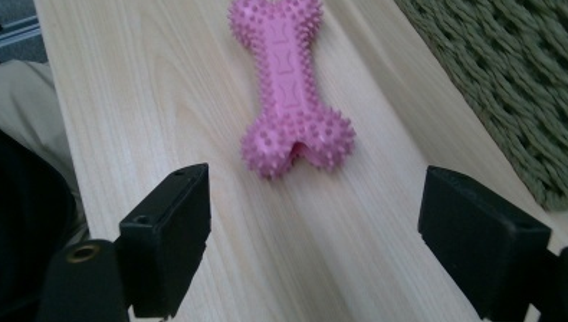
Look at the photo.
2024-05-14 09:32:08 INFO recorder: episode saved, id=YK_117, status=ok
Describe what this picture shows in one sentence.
A pink spiky bone-shaped toy lies on a light wood surface between two black gripper fingers, with a green woven item at the upper right.
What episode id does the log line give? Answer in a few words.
YK_117
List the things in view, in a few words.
Pink spiky bone toy, green woven item, wooden surface, black gripper fingers
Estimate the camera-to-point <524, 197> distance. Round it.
About 17 centimetres
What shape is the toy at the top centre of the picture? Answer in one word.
Bone
